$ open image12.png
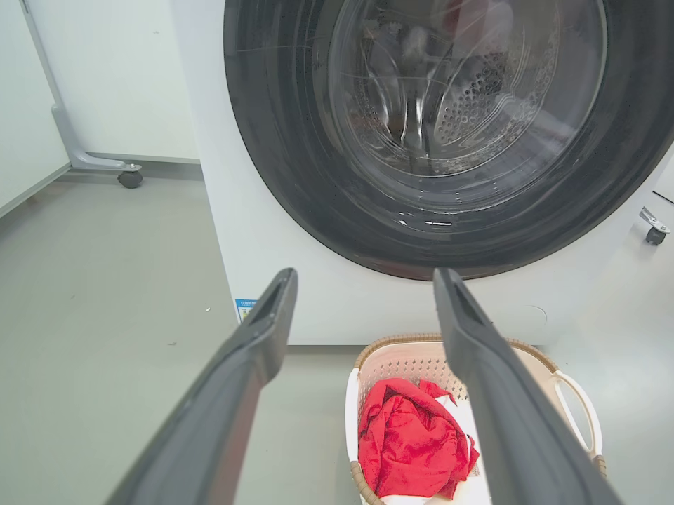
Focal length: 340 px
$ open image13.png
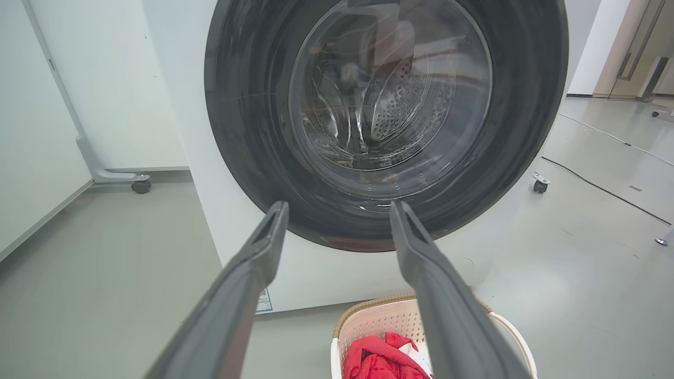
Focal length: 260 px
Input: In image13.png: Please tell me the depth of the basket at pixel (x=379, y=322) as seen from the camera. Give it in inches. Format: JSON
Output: {"estimate_in": 19.2}
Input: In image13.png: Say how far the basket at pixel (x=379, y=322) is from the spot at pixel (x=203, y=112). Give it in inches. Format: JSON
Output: {"estimate_in": 18.0}
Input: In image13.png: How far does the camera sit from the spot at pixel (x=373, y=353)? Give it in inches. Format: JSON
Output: {"estimate_in": 16.4}
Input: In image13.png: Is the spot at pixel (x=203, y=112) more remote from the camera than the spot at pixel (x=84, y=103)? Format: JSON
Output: {"estimate": false}
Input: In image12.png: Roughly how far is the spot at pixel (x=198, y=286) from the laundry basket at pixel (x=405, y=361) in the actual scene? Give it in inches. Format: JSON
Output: {"estimate_in": 19.8}
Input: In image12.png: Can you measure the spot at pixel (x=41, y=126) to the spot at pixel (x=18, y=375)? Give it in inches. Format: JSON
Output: {"estimate_in": 32.1}
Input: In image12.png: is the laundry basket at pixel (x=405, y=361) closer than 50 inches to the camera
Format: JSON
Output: {"estimate": true}
